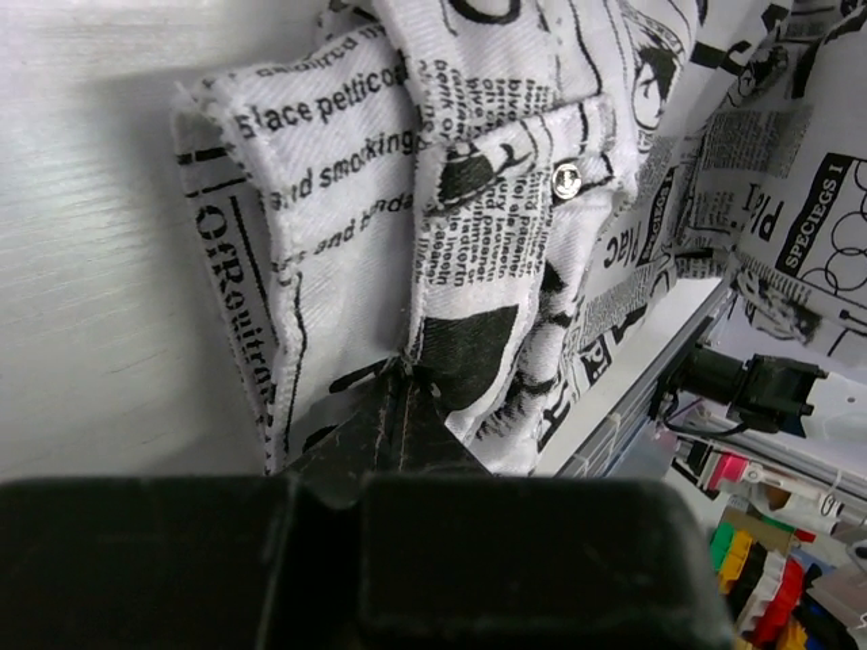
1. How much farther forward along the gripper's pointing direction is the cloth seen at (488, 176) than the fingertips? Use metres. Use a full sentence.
The remaining forward travel before the fingers are even with the cloth seen at (488, 176) is 0.008 m.
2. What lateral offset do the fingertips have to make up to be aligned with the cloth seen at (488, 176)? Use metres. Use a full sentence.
The TCP must translate sideways to align with the cloth seen at (488, 176), by 0.018 m right.
